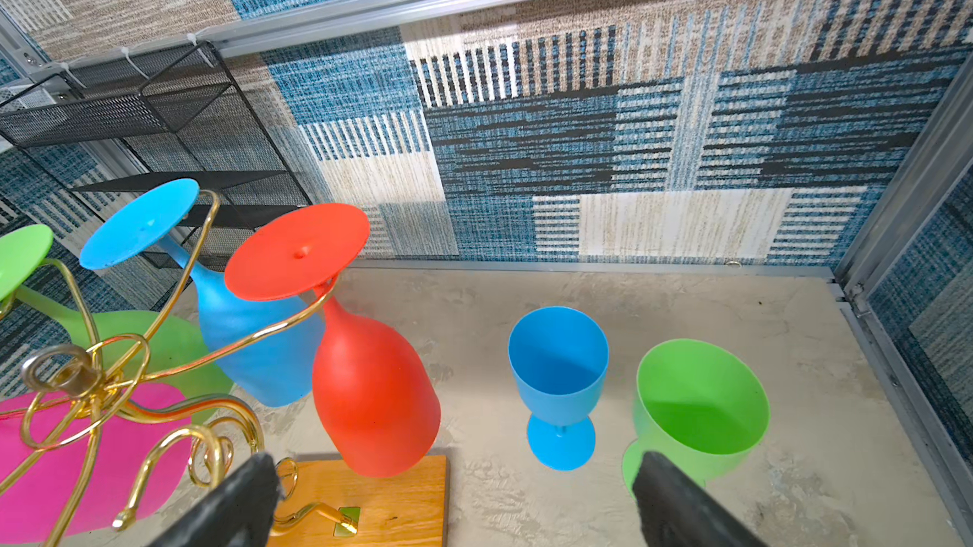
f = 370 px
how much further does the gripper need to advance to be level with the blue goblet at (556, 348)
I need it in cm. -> 23.1
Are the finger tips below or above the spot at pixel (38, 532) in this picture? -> above
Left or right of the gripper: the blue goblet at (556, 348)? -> right
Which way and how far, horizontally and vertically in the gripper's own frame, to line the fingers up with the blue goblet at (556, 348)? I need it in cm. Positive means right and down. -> 10.1, 14.4
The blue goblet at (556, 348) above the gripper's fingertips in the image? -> yes
